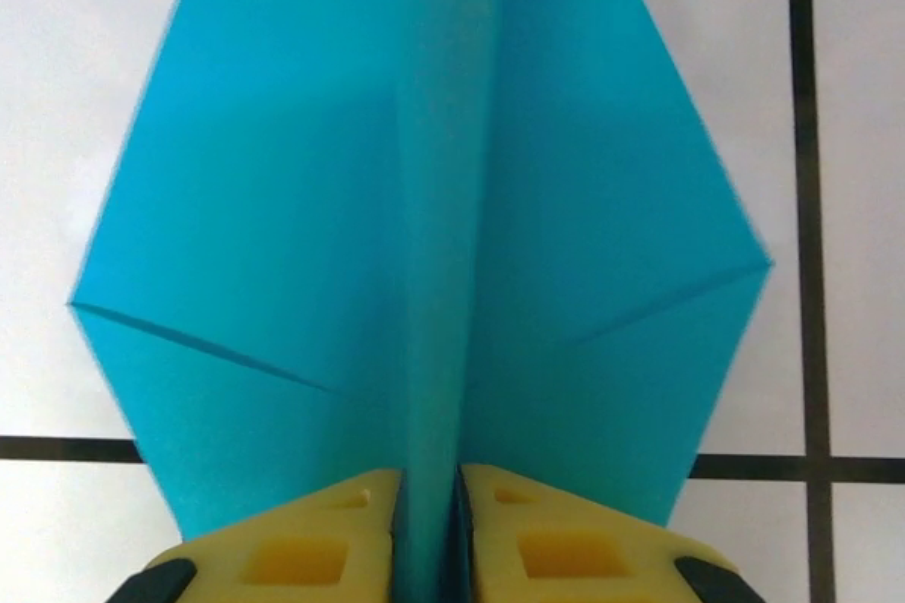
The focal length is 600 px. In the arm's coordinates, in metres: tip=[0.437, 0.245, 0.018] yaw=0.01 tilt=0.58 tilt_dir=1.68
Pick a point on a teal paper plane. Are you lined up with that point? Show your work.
Teal paper plane: at (284, 210)
Spot straight below the gripper: (432, 497)
Gap right in the picture ≈ -0.023 m
Gap up in the picture ≈ 0.046 m
Picture right, in the arm's axes = (cos(yaw), sin(yaw)) = (cos(0.01), sin(0.01)) = (1.000, 0.010)
Picture up, in the arm's axes = (-sin(yaw), cos(yaw)) = (-0.010, 1.000)
Move = gap right * picture right + gap up * picture up = -0.023 * (1.000, 0.010) + 0.046 * (-0.010, 1.000) = (-0.023, 0.046) m
Goal = tip + move = (0.437, 0.245) + (-0.023, 0.046) = (0.414, 0.291) m
Length of the move = sqrt((-0.023)^2 + 0.046^2) = 0.051 m
Lined up (within 0.02 m)? 0.051 >= 0.02, so no
